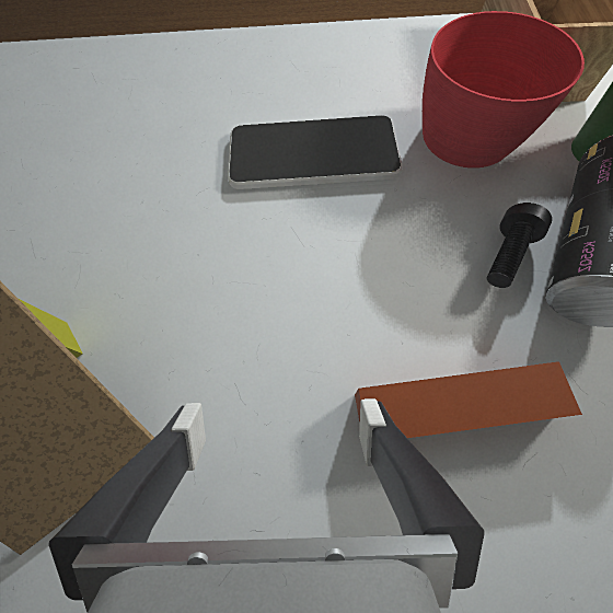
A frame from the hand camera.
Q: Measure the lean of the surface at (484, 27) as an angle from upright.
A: 3°
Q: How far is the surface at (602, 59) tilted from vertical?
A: 0°
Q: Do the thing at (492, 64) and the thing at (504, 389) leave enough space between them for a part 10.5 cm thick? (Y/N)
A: Y
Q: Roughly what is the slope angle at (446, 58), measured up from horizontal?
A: 82°
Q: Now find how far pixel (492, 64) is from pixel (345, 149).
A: 14.6 cm
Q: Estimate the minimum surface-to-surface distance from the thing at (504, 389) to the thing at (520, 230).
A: 5.5 cm
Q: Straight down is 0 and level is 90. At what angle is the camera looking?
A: 23°
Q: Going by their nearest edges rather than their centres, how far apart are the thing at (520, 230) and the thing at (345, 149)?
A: 8.8 cm
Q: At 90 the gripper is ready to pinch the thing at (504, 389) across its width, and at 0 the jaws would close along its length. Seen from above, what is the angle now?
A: 6°
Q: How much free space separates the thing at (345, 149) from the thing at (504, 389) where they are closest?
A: 17.2 cm
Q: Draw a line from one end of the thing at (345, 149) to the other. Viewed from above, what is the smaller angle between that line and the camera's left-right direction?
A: 3°
